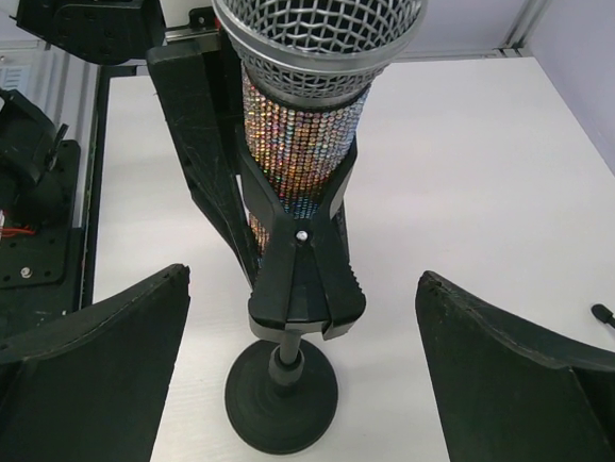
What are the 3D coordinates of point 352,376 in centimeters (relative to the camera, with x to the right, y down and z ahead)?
(4.6, 14.7, 42.1)

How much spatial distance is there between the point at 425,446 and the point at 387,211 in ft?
0.868

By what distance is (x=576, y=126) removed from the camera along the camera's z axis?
2.080 ft

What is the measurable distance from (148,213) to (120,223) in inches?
1.29

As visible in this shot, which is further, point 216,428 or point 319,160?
point 216,428

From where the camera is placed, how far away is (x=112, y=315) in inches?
3.82

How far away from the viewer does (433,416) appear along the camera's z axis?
0.409m

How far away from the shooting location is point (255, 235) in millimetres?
210

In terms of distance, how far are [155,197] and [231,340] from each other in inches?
8.00

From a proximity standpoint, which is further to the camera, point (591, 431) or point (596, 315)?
point (596, 315)

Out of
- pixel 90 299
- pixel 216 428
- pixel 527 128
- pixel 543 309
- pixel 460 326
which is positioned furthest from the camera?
pixel 527 128

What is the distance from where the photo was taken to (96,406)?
87 mm

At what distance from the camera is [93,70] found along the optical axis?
0.607 m

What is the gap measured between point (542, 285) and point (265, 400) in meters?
0.346

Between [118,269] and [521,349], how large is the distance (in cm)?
45.6

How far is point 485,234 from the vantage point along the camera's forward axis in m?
0.520

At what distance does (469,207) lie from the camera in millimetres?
540

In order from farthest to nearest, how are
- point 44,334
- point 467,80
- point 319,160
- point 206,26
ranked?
1. point 467,80
2. point 206,26
3. point 319,160
4. point 44,334

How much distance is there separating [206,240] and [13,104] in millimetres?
225

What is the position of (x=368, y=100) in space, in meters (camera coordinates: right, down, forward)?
(0.091, -0.195, 0.620)

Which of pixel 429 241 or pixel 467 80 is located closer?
pixel 429 241

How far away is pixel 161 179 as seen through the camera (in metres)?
0.522

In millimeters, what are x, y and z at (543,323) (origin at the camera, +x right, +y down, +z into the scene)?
(266, 104, 467)
